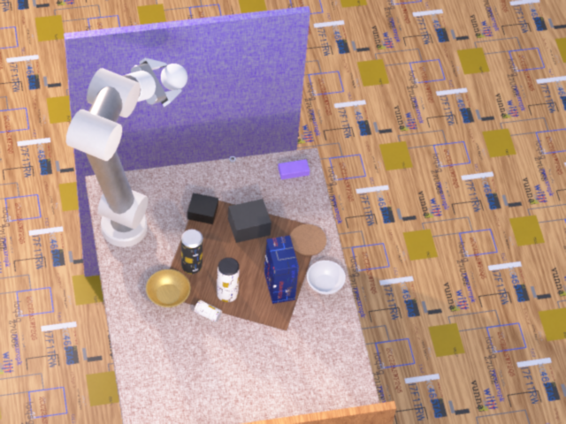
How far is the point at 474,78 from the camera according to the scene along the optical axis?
594.4 centimetres

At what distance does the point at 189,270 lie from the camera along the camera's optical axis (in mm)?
4394

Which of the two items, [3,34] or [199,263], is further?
[3,34]

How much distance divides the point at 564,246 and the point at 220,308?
63.62 inches

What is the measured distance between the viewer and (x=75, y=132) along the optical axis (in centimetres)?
393.0

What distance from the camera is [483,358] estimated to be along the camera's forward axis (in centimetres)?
533.2

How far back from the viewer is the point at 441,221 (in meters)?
5.61

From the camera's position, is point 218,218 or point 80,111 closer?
point 80,111

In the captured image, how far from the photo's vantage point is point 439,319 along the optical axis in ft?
17.72

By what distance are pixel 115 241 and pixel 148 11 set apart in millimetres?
1780

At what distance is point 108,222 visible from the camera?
444.9 cm

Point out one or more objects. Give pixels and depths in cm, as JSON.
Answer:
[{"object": "block", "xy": [294, 169], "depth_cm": 458.6}, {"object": "bowl", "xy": [168, 288], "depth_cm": 438.0}]

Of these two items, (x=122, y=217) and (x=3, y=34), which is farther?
(x=3, y=34)

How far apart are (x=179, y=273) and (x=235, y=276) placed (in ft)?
0.58

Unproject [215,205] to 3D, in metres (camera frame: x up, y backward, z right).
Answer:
(0.017, -4.489, -0.174)

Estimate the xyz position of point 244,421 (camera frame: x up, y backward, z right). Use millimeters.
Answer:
(-504, -4190, -92)

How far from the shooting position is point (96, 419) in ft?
16.90

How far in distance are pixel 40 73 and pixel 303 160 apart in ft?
5.13
